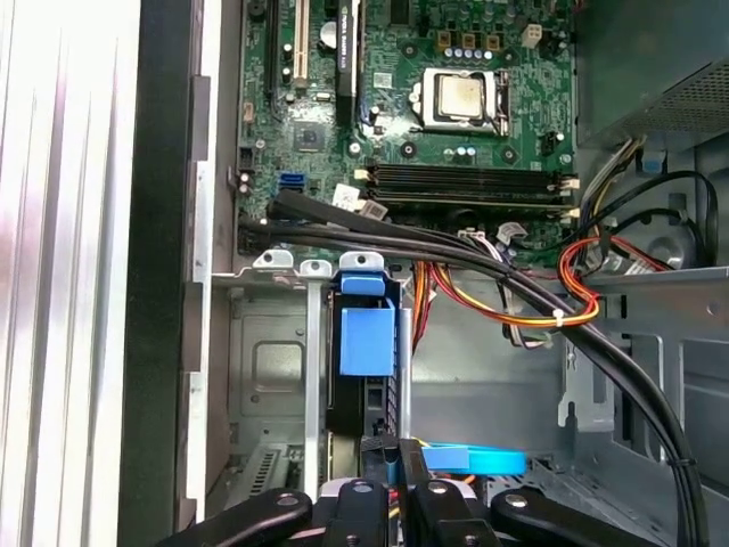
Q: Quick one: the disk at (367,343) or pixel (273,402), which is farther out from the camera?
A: Pixel (273,402).
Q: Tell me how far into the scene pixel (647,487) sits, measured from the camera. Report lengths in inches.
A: About 10 inches.
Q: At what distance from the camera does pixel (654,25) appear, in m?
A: About 0.26 metres.
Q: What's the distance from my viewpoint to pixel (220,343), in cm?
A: About 29 centimetres.
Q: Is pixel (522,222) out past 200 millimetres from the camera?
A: Yes.
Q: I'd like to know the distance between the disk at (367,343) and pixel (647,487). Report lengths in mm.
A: About 199 millimetres.
